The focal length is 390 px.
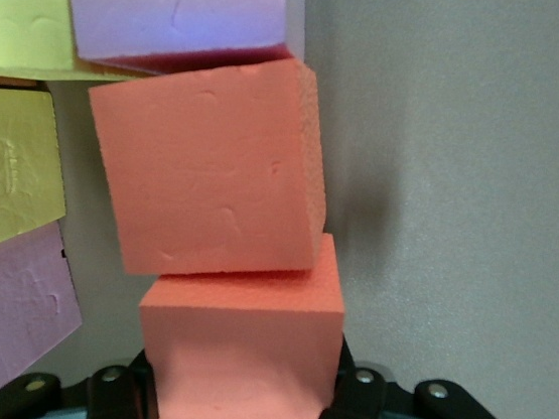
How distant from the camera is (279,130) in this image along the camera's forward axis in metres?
0.102

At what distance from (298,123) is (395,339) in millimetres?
121

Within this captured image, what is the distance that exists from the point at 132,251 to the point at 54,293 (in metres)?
0.094

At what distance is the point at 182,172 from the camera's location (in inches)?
4.33

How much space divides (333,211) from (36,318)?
5.57 inches

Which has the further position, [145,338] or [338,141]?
[338,141]

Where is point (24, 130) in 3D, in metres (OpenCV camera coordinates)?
(-0.106, -0.033, 0.160)

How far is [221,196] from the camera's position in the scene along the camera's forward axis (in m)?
0.110

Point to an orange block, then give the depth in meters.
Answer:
[241, 353], 0.116 meters

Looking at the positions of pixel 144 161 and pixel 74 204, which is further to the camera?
pixel 74 204

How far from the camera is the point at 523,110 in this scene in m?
0.146

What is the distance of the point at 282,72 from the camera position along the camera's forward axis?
0.099 m

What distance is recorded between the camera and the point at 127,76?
0.135 meters

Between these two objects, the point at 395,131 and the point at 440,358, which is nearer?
the point at 395,131

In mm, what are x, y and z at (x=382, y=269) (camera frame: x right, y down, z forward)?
(44, 26, 170)

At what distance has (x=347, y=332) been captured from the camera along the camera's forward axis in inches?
7.08

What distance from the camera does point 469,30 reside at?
14.1 centimetres

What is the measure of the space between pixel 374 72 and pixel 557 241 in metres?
0.100
